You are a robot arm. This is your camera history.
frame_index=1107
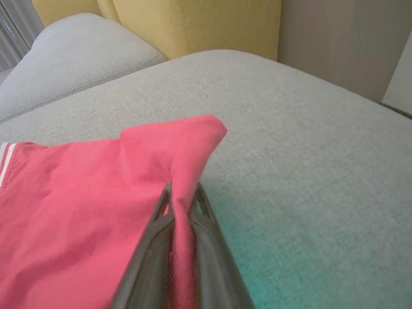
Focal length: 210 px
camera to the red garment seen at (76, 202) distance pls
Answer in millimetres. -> Approximately 132 mm.
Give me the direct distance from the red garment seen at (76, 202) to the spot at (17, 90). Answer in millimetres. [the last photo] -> Approximately 615 mm.
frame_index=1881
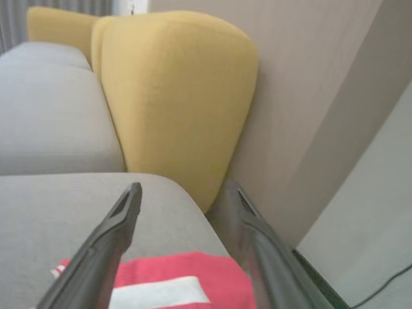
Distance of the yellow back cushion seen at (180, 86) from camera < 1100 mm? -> Yes.
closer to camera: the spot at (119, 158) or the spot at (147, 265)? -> The spot at (147, 265).
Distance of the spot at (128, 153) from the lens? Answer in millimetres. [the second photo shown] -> Approximately 575 mm.
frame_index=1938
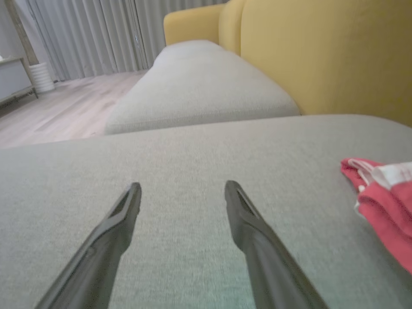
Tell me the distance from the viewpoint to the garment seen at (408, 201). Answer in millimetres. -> Approximately 146 mm.
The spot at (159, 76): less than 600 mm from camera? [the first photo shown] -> Yes.
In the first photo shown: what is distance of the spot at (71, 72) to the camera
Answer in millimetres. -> Approximately 549 mm.
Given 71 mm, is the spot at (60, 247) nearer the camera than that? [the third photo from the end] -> No.
